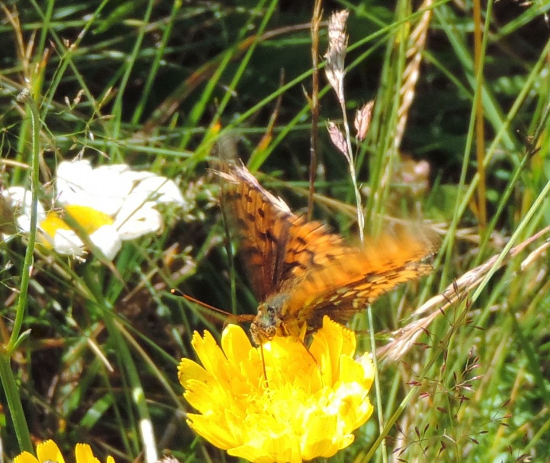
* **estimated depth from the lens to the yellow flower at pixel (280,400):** 233 mm.
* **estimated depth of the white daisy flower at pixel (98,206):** 279 mm.
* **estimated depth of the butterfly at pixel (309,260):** 250 mm.
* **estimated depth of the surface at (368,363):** 220 mm.
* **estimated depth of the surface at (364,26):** 367 mm.
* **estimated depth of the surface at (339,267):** 234 mm.
